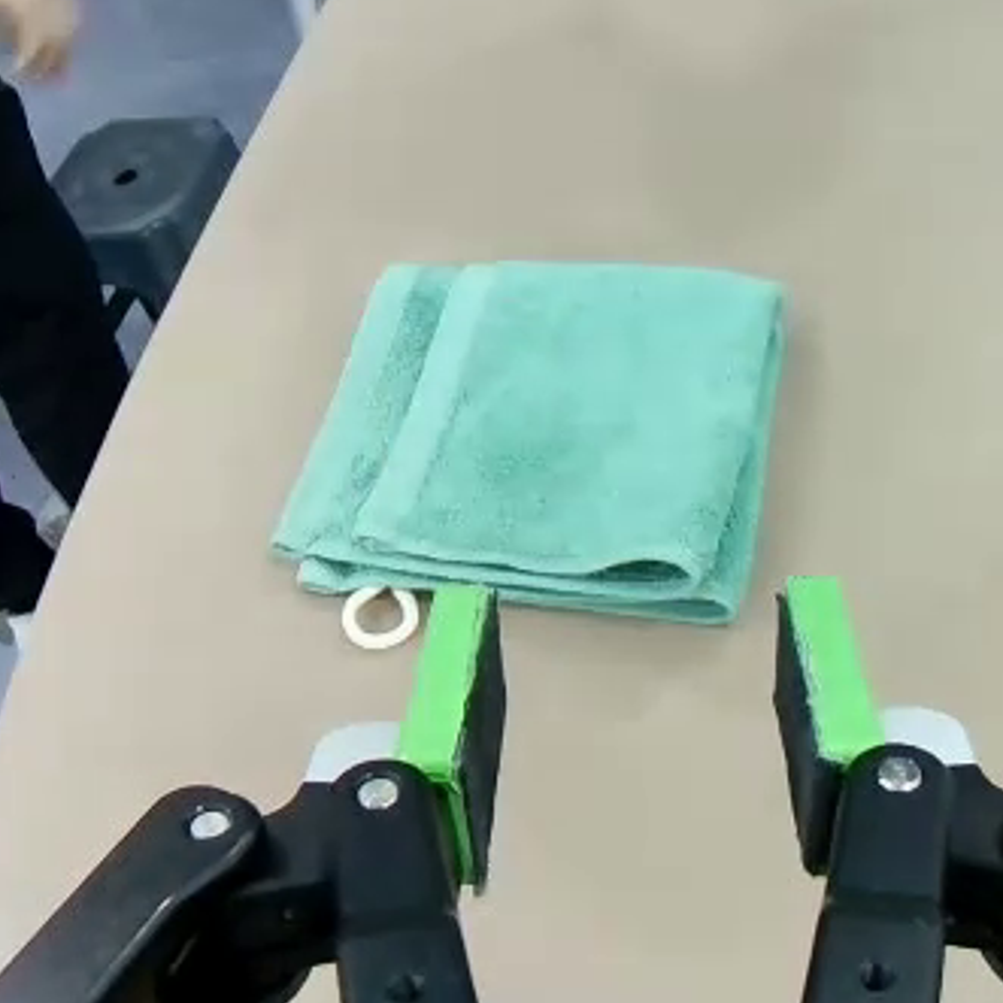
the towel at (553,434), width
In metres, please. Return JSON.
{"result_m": 0.198}
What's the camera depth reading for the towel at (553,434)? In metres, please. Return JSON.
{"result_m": 0.474}
